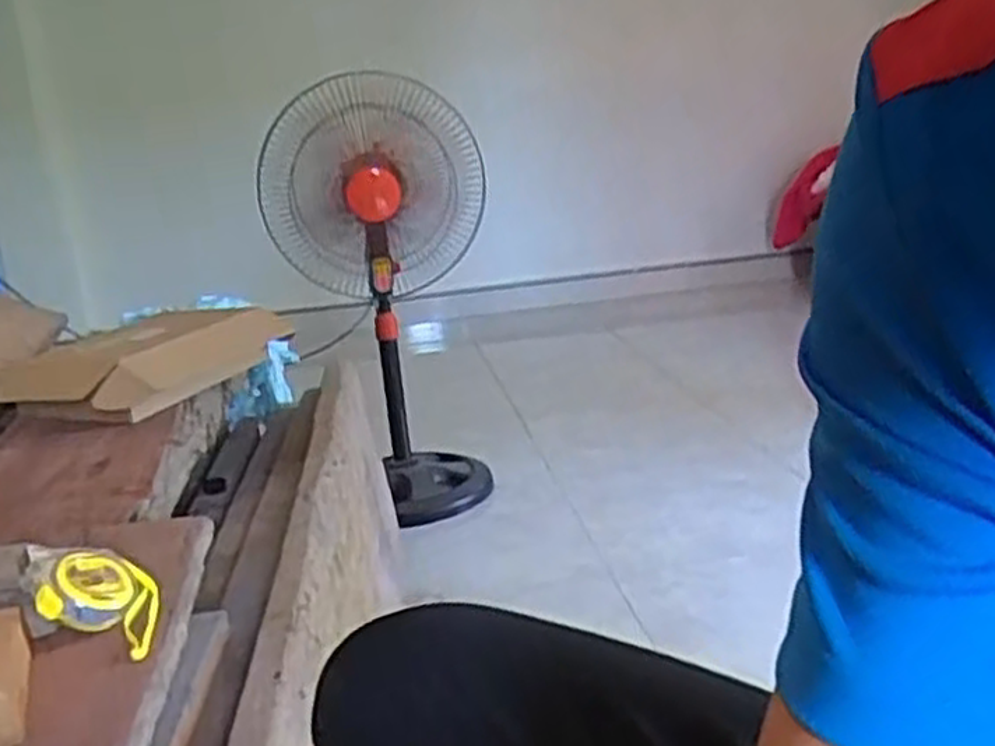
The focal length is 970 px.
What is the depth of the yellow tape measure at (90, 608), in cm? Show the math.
Edges: (38, 567), (157, 622)
True span ≈ 9.4 cm
Apparent span = √((157 − 38)² + (622 − 567)²) = 131 px
Distance from the camera = focal length × true span / apparent span = 970 × 9.4 / 131 = 69.6 cm
